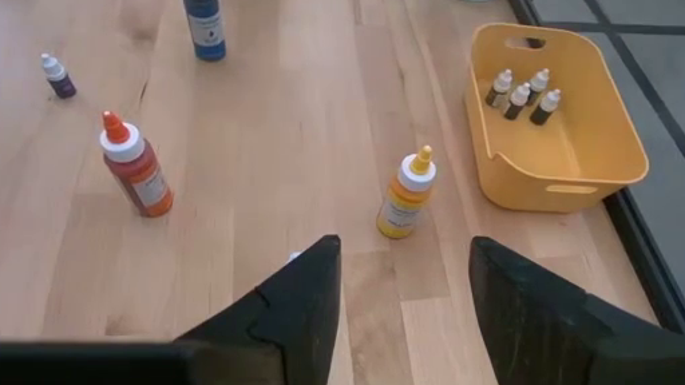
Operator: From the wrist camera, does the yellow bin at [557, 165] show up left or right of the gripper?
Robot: Right
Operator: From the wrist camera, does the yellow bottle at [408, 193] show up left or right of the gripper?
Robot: Right
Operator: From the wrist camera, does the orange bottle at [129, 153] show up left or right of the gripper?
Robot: Left
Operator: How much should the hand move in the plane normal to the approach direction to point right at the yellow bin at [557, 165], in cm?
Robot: 20.1 centimetres to the right, 8.9 centimetres down
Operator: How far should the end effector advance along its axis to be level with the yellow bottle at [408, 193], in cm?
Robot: 22.4 centimetres
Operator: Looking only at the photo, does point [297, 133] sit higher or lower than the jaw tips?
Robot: Higher
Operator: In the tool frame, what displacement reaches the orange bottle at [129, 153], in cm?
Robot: 18.2 centimetres to the left, 3.1 centimetres down, 20.7 centimetres forward
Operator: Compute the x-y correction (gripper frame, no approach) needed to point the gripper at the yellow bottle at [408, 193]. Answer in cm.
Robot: 2.4 centimetres to the right, 6.9 centimetres down
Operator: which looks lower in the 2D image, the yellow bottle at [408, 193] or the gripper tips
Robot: The gripper tips
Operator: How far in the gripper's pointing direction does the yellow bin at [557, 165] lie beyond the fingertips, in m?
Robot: 0.361 metres
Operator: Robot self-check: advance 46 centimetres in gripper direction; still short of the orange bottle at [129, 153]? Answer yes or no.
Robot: No
